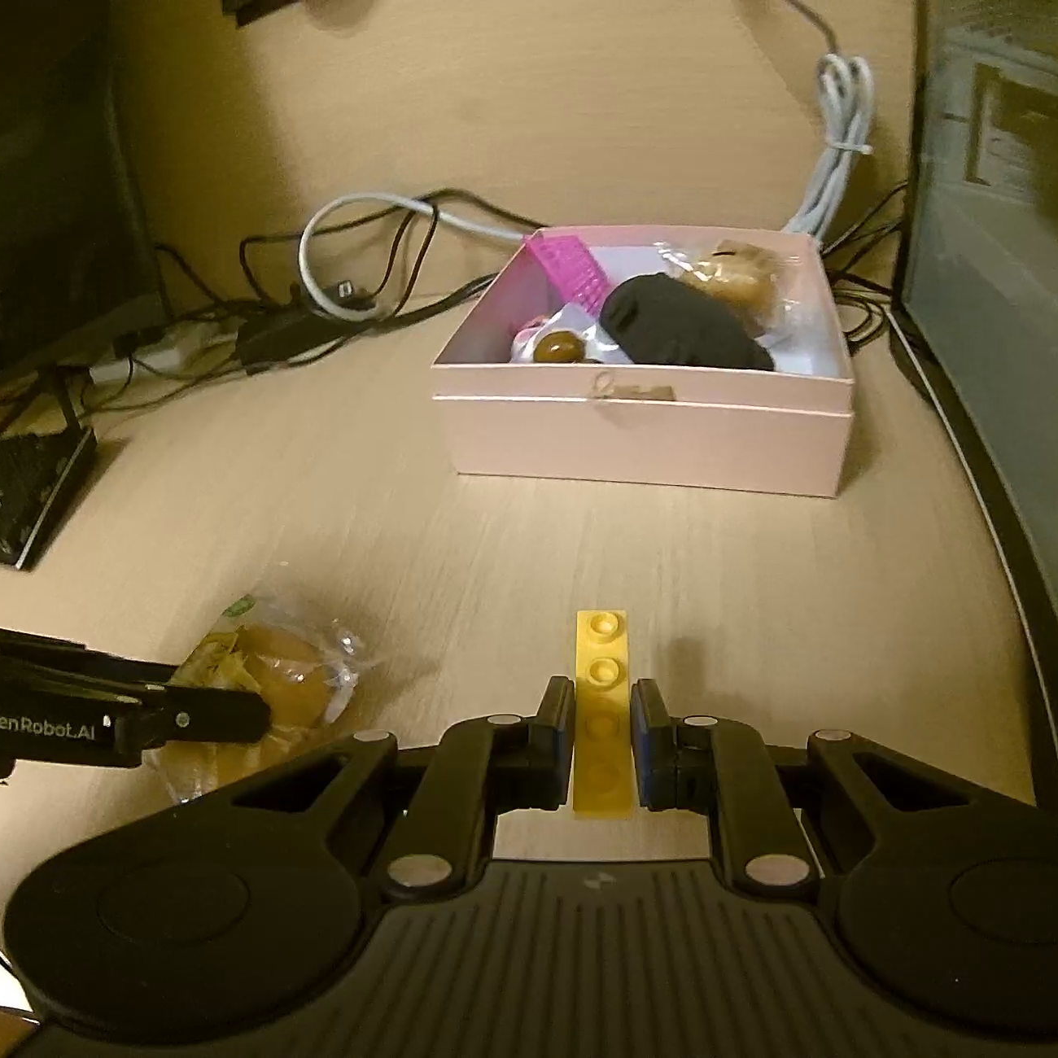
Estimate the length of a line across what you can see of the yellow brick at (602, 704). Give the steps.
Physical span ≈ 4.7 cm
Endpoints: (602, 610), (602, 819)
Span in the image = 819 - 610 = 209 px
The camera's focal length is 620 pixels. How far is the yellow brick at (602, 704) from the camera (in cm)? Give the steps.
Distance = focal length * physical span / span in the image = 620 * 4.7 / 209 = 13.9 cm
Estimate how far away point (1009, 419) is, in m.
0.226
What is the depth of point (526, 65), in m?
0.328
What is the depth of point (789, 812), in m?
0.068
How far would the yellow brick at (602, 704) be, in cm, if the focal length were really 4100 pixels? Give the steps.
Distance = focal length * physical span / span in the image = 4100 * 4.7 / 209 = 92.2 cm
